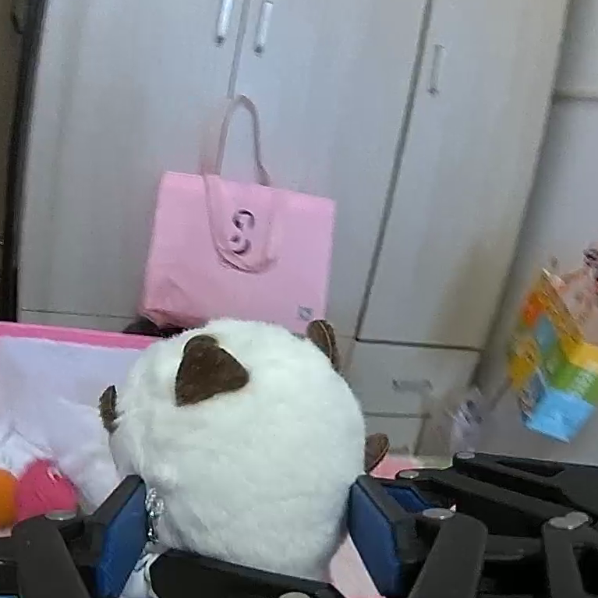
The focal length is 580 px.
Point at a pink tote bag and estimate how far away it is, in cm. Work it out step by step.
Pixel: (235, 249)
Endpoints: (156, 205), (333, 223)
Size in pixels = √((333 − 156)² + (223 − 205)²) = 178 px
True size ≈ 31.2 cm
Depth = focal length × true size ÷ size in pixels = 580 × 31.2 ÷ 178 = 101.7 cm
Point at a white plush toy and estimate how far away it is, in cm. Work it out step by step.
Pixel: (239, 422)
Endpoints: (160, 501), (357, 402)
Size in pixels = √((357 − 160)² + (501 − 402)²) = 220 px
True size ≈ 5.8 cm
Depth = focal length × true size ÷ size in pixels = 580 × 5.8 ÷ 220 = 15.3 cm
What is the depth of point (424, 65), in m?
0.999
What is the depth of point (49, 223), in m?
1.014
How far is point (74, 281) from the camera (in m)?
1.072
